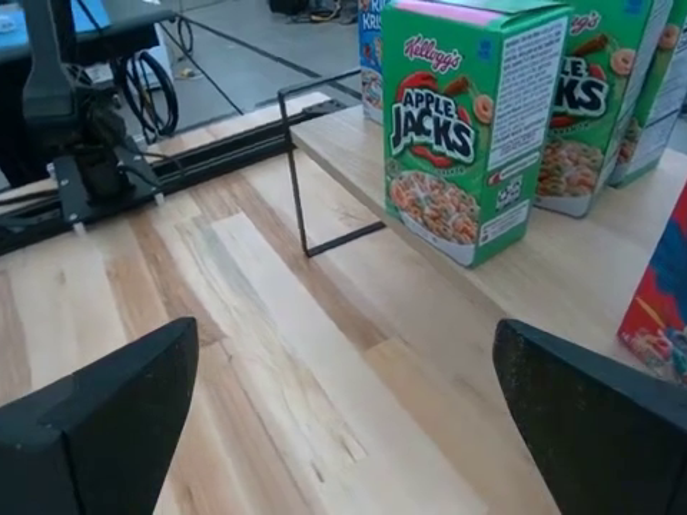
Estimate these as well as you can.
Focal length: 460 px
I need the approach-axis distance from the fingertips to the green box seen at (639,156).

Roughly 18.8 centimeters

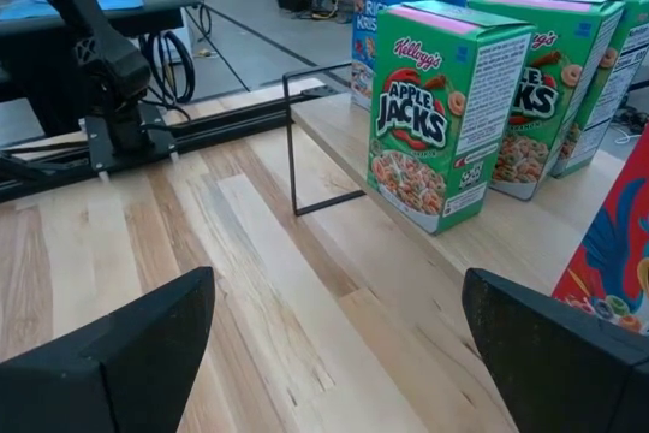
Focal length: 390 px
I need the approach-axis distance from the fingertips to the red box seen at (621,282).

Roughly 5.0 centimeters

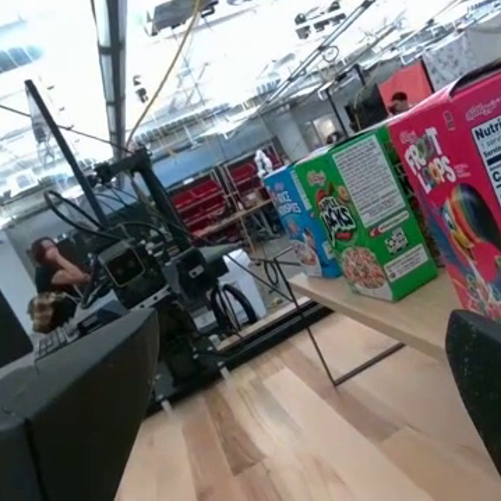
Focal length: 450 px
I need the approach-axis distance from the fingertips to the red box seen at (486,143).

Roughly 8.5 centimeters

